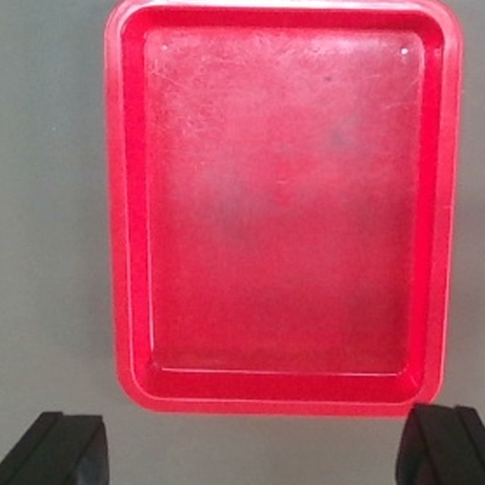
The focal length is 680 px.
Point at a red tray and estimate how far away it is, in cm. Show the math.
Location: (284, 124)
Edges: (111, 201), (450, 205)
Size in pixels = sqrt((450 - 111)**2 + (205 - 201)**2) = 339 px
True size ~ 26.2 cm
Distance from the camera = focal length * true size / size in pixels = 680 * 26.2 / 339 = 52.6 cm
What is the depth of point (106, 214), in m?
0.554
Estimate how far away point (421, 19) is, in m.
0.501
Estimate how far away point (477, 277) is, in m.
0.556
